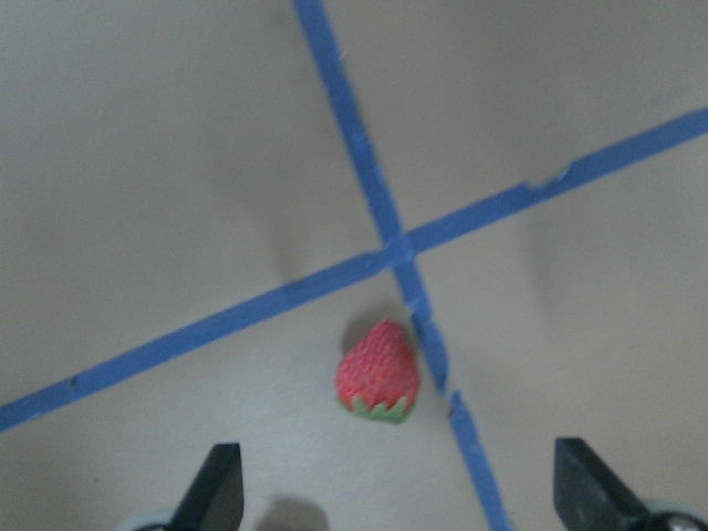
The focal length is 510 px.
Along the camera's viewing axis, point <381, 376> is 17.9 centimetres out.
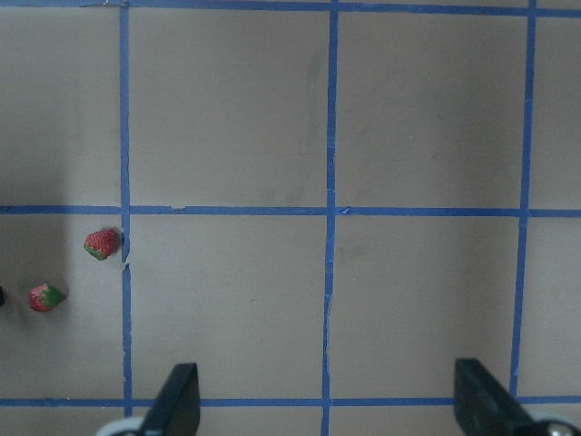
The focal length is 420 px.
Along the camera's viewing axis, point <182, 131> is 49.5 centimetres out.
